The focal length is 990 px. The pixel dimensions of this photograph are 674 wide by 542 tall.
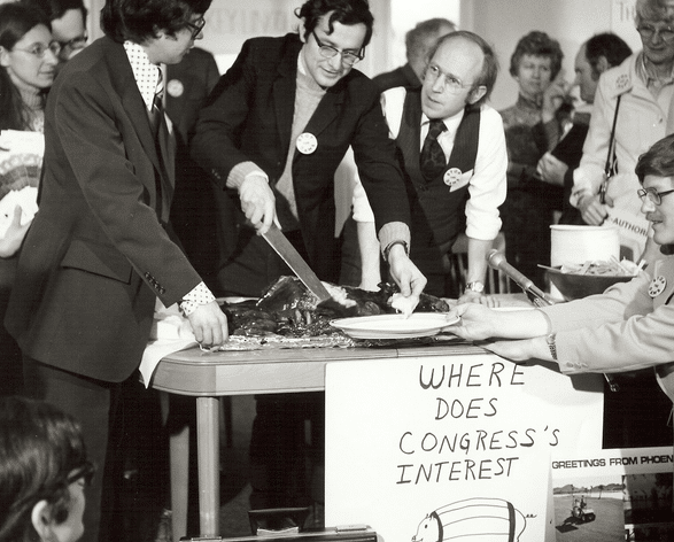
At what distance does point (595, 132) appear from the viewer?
13.4 feet

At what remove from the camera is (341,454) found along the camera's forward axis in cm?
234

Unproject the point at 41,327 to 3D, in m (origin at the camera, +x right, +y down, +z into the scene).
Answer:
(-0.69, 0.13, 2.32)

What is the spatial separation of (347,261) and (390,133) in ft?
1.57

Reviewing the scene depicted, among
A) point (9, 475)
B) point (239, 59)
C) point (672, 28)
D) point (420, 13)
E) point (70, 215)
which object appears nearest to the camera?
point (9, 475)

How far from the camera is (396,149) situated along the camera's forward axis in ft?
10.7

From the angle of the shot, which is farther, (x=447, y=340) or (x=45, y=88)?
(x=45, y=88)

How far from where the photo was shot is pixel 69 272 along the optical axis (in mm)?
2301

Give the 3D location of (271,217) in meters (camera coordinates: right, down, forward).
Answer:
(-0.16, -0.13, 2.48)

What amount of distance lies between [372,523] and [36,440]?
1.09 meters

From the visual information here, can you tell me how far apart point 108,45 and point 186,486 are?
1301 millimetres

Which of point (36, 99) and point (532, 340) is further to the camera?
point (36, 99)

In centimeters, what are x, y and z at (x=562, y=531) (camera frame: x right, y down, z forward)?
(56, 65, 247)

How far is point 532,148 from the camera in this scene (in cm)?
509

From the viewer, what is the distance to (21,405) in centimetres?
152

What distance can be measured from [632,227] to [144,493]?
83.2 inches

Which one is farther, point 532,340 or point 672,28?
point 672,28

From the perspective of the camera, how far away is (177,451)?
2.92 metres

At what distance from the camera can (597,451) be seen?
2.47 meters

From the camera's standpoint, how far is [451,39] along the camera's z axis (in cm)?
311

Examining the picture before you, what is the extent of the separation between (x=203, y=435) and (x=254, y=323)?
302mm

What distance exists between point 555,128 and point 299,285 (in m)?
2.97

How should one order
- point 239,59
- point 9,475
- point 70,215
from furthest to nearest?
point 239,59 → point 70,215 → point 9,475
